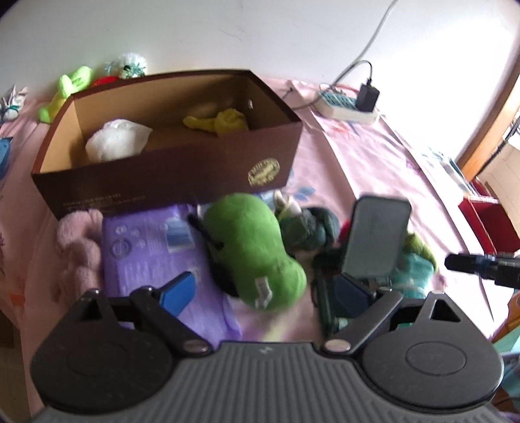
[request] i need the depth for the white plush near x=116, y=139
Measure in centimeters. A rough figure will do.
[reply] about 28 centimeters
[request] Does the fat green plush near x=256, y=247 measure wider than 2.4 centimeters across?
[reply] yep
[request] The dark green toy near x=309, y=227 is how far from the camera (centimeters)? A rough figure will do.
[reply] about 26 centimeters
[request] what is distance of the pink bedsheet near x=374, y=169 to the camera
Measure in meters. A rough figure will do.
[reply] about 0.44 meters
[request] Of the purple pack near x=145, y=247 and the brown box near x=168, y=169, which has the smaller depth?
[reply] the purple pack
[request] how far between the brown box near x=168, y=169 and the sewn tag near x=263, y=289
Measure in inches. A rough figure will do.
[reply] about 6 inches
